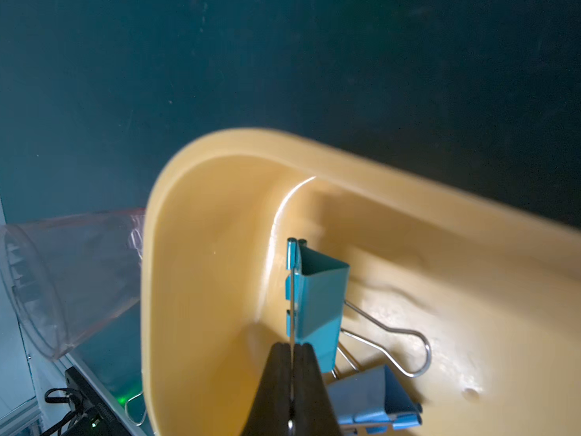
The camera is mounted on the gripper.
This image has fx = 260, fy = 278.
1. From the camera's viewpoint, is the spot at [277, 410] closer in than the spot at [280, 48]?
Yes
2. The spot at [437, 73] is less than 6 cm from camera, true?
No
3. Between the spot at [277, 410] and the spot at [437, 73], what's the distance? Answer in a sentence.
They're about 11.2 cm apart.
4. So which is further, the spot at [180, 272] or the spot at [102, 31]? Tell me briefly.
Farther: the spot at [102, 31]
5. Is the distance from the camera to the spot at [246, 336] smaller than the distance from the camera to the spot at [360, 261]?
No
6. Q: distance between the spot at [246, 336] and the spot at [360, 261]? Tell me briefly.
About 8.1 cm apart.
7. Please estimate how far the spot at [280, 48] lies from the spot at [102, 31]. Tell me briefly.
Somewhere around 15.2 cm.
